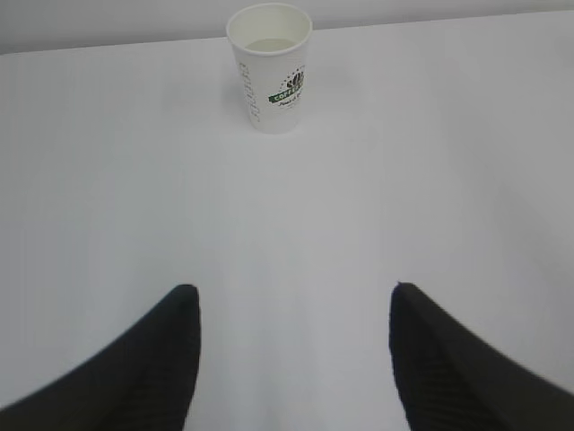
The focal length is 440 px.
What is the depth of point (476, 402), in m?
0.070
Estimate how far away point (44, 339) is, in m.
0.369
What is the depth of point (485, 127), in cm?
51.6
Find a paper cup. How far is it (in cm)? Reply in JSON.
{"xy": [267, 35], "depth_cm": 48.6}
